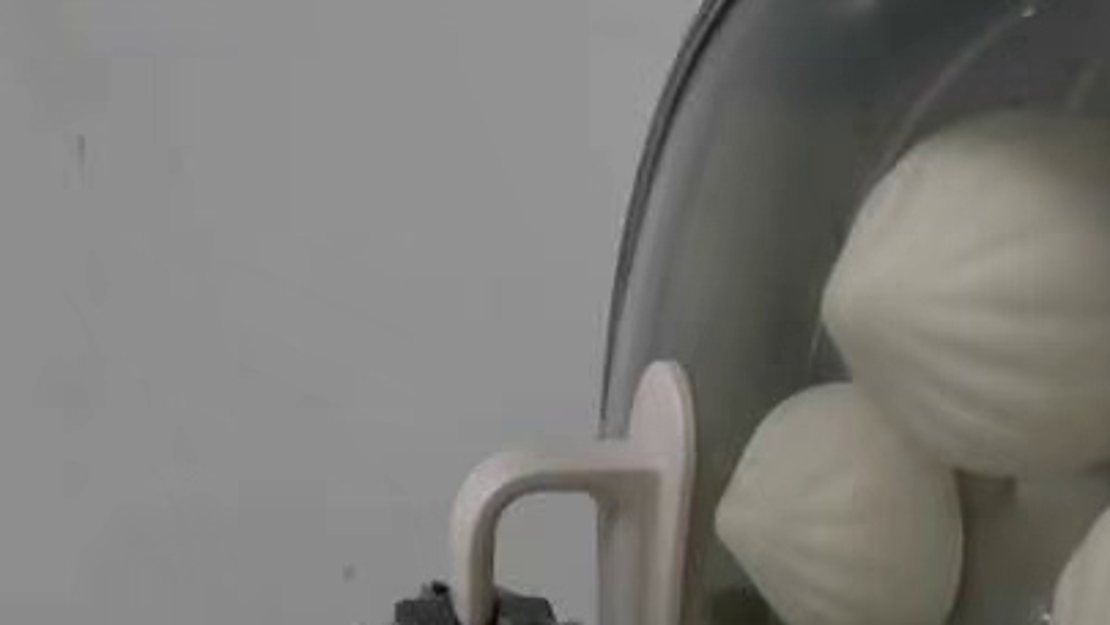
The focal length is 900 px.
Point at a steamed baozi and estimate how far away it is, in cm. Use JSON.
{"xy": [837, 508], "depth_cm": 23.8}
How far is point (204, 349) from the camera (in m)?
0.477
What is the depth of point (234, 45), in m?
0.461
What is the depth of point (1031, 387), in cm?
16.9
